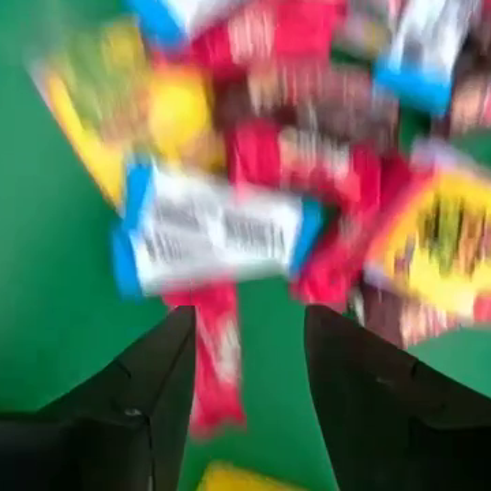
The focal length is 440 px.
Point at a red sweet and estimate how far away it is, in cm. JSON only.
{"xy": [217, 358], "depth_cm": 20.6}
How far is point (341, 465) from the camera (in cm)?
8.1
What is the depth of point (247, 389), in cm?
22.9
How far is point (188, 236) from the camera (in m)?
0.19
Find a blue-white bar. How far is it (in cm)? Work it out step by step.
Position in the image: (217, 239)
Edge pixels: (117, 223), (301, 268)
Apparent size = √((301 - 117)² + (268 - 223)²) = 189 px
Physical size ≈ 8.9 cm
Depth = focal length × physical size / apparent size = 440 × 8.9 / 189 = 20.7 cm
